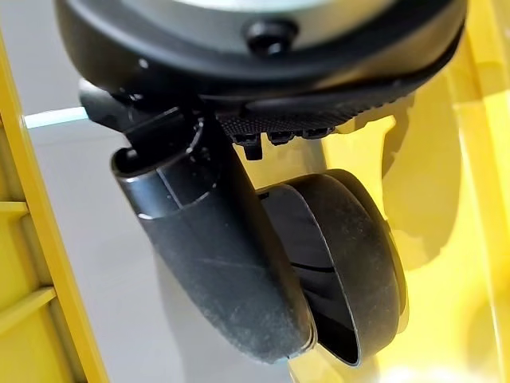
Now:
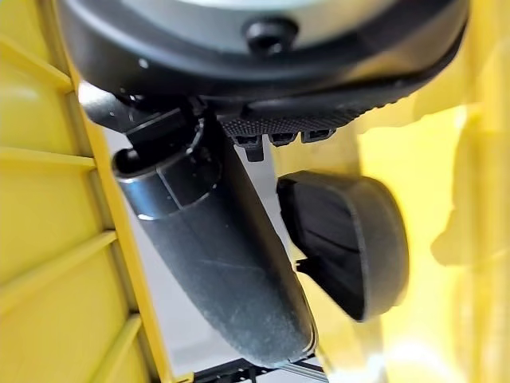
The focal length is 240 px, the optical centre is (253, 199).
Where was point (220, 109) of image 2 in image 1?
on the gripper
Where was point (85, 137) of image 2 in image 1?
[17, 176]
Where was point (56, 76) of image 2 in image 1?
out of view
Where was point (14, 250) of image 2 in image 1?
out of view
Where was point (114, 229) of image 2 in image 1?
[53, 284]
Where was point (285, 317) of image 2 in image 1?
on the gripper
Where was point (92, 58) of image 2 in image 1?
on the gripper
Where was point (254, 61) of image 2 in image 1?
on the gripper
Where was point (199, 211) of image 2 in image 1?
on the gripper
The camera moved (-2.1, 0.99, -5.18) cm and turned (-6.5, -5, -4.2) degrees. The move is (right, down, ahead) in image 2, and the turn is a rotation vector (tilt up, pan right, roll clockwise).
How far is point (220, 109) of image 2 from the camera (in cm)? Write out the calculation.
Same point in image 1: it moves with the camera, so can't triangulate
Estimated depth ≈ 6.1 cm
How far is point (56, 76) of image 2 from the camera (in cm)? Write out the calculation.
Same point in image 1: out of view, so can't triangulate
Estimated depth ≈ 41.5 cm
